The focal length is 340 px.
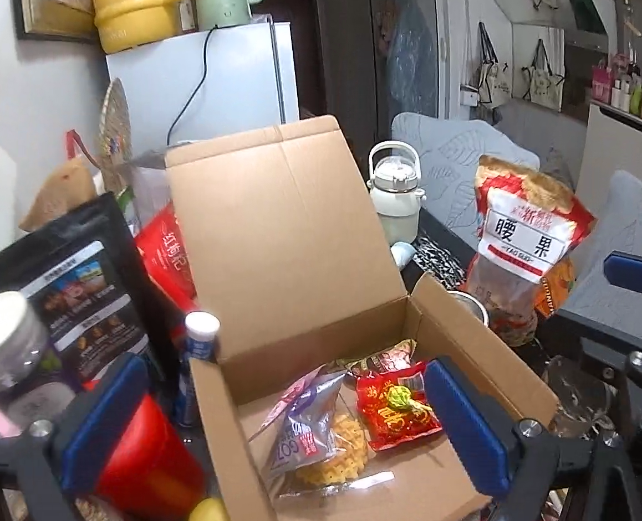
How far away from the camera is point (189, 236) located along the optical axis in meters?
0.347

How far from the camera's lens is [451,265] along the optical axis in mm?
599

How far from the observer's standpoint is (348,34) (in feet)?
9.231

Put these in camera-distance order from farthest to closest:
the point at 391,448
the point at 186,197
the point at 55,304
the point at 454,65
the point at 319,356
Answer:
the point at 454,65, the point at 319,356, the point at 186,197, the point at 391,448, the point at 55,304

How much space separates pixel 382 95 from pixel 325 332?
2.909 m

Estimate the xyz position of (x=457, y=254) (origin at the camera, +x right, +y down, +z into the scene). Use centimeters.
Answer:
(26.6, -1.0, 62.6)

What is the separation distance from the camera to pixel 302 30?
3.116m

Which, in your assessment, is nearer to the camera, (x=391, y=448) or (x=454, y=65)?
(x=391, y=448)

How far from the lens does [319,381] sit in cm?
32.4

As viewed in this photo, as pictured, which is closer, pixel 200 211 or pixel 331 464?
pixel 331 464

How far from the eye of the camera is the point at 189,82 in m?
0.763

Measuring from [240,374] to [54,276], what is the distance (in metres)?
0.217

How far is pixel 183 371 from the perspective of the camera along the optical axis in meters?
0.320

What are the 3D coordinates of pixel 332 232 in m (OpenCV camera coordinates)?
(0.013, -0.033, 0.393)

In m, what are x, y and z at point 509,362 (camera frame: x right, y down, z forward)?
(0.181, 0.096, 0.278)

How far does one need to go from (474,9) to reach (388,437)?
2216 mm

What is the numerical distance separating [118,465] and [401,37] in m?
2.332

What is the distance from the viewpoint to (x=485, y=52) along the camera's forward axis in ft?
5.331

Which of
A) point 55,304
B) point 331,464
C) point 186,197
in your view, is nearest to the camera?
point 55,304

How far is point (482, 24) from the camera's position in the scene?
153.6 cm

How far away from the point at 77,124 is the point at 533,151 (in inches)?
96.37

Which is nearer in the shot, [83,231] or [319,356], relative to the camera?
[83,231]

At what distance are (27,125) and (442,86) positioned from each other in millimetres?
1965
